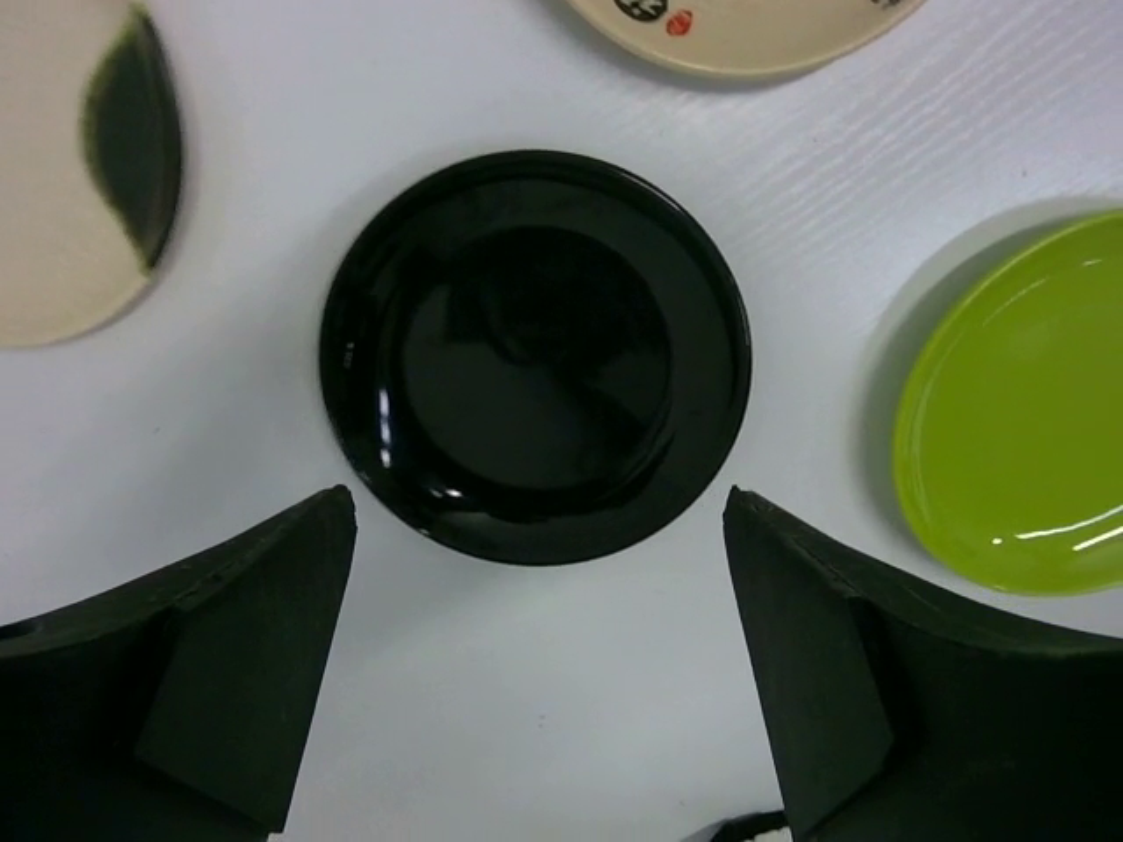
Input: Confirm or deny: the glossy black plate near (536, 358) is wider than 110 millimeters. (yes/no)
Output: Yes.
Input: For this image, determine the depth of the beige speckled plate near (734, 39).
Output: 207 millimeters.
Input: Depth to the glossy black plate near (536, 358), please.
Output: 249 millimeters.
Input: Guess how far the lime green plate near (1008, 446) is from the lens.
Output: 262 millimeters.
